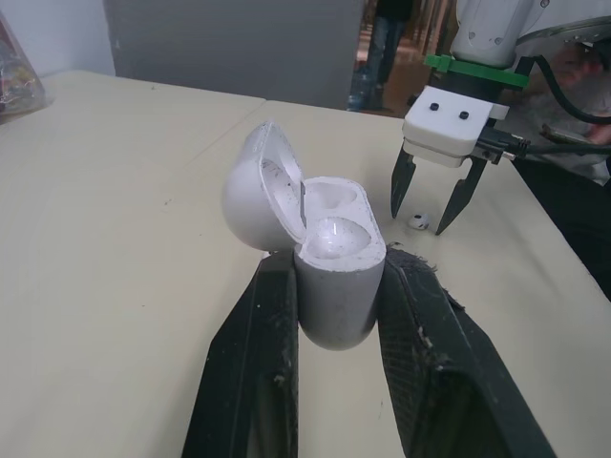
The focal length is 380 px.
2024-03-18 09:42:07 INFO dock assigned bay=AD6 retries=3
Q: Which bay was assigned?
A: Bay AD6
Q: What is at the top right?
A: It is a robot arm with a black two-fingered gripper.
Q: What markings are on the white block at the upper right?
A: It has a few small dark dots on its face.
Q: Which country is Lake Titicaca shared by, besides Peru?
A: Bolivia
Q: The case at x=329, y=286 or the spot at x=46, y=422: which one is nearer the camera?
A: The case at x=329, y=286
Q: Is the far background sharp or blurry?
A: Blurry
